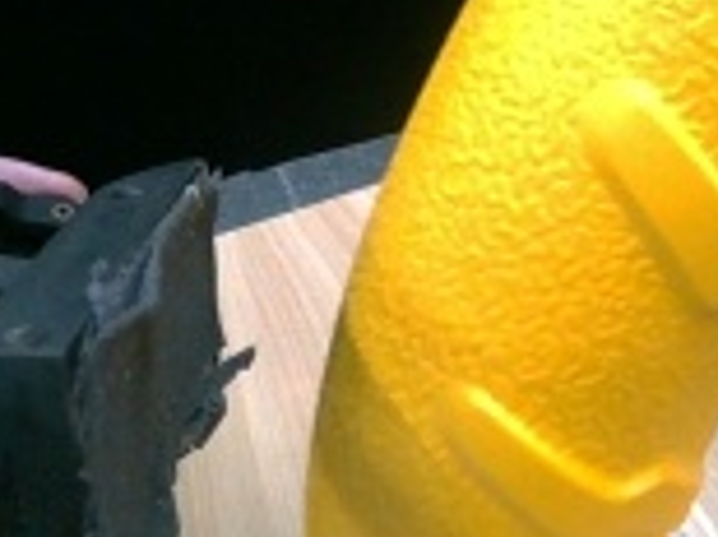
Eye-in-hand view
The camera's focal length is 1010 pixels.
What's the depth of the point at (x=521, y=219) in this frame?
Close to 87 mm.
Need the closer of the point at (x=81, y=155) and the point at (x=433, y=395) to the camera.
Looks like the point at (x=433, y=395).
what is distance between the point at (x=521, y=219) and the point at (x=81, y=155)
They're about 1133 mm apart.
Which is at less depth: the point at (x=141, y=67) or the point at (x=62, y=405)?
The point at (x=62, y=405), it seems.
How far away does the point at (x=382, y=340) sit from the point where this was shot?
98 mm.
